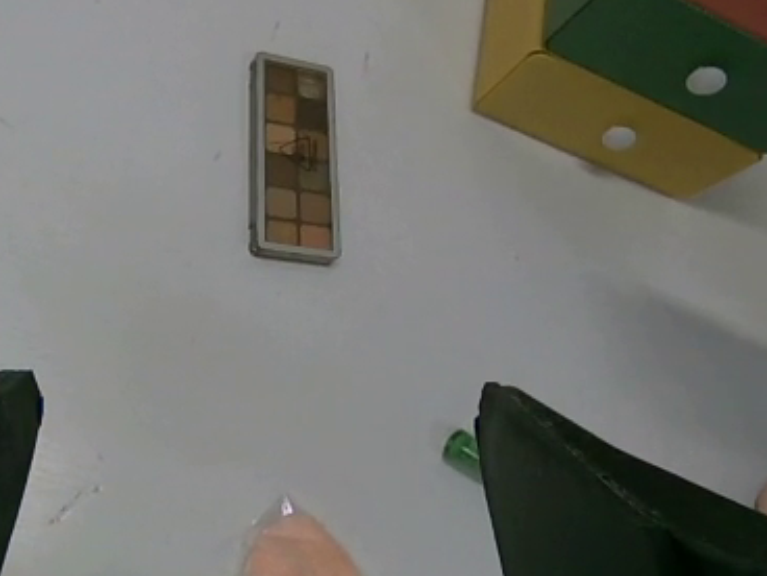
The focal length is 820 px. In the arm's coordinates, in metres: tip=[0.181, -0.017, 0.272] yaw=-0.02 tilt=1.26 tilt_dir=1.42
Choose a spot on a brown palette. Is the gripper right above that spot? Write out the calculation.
Brown palette: pixel (292, 220)
Where the gripper would land: (59, 522)
Gap right in the image ≈ 0.112 m
Gap up in the image ≈ 0.173 m
Image right, in the arm's axes = (cos(yaw), sin(yaw)) = (cos(-0.02), sin(-0.02)) = (1.000, -0.020)
Image up, in the arm's axes = (-sin(yaw), cos(yaw)) = (0.020, 1.000)
Move = gap right * image right + gap up * image up = 0.112 * (1.000, -0.020) + 0.173 * (0.020, 1.000) = (0.115, 0.171) m
New position = tip + move = (0.181, -0.017) + (0.115, 0.171) = (0.296, 0.154) m
Distance to move = sqrt(0.115^2 + 0.171^2) = 0.206 m
Lined up (within 0.02 m)? 0.206 >= 0.02, so no
